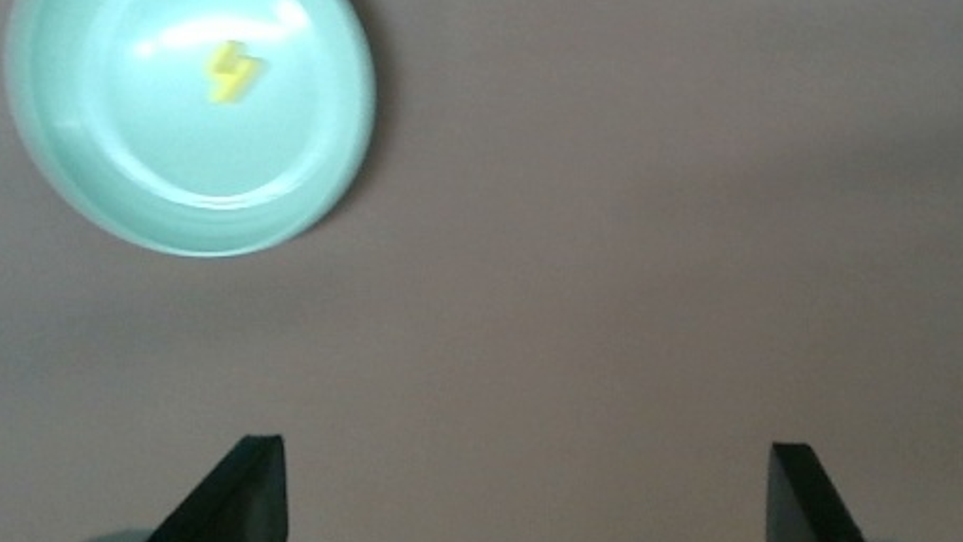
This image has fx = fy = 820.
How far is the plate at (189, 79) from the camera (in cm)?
45.9
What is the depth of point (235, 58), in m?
0.470
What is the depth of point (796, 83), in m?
0.484
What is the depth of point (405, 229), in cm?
50.1
